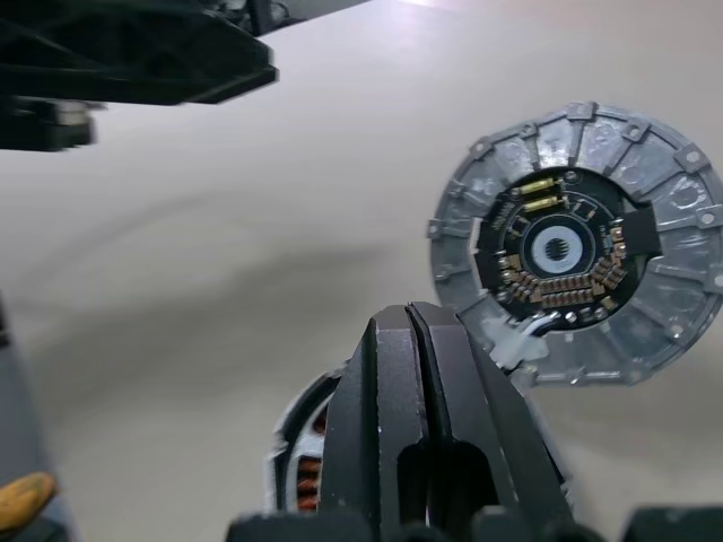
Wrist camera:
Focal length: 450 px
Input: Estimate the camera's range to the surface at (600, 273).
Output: 123 mm
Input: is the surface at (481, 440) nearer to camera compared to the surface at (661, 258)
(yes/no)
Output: yes
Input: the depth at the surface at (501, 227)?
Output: 139 mm
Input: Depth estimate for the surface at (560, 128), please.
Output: 136 mm
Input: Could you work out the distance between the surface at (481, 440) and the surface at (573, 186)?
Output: 97 mm
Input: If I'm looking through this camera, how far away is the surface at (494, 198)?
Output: 141 mm
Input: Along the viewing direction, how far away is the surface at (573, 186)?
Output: 131 mm
